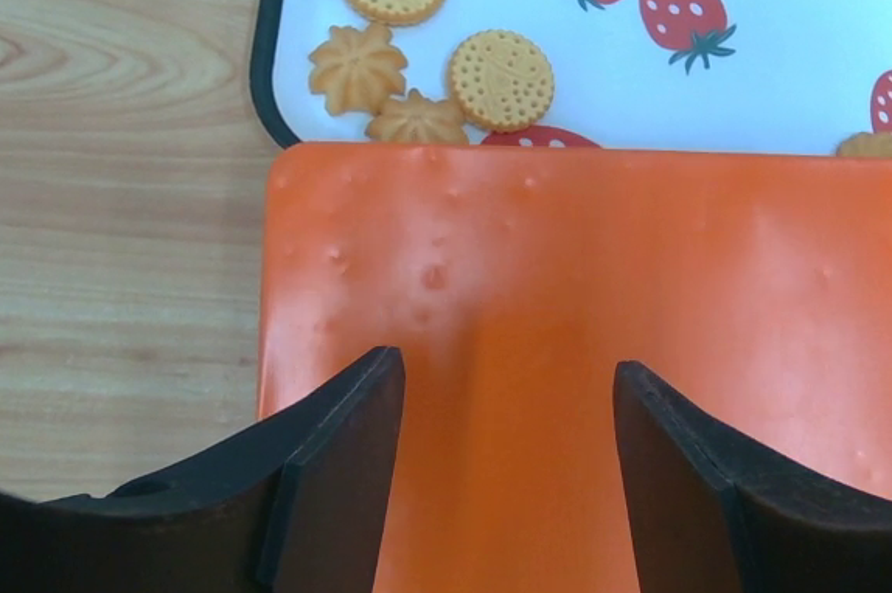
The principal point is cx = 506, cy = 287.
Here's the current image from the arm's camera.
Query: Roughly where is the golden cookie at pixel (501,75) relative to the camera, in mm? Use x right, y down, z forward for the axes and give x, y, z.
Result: (-2, -95, 300)
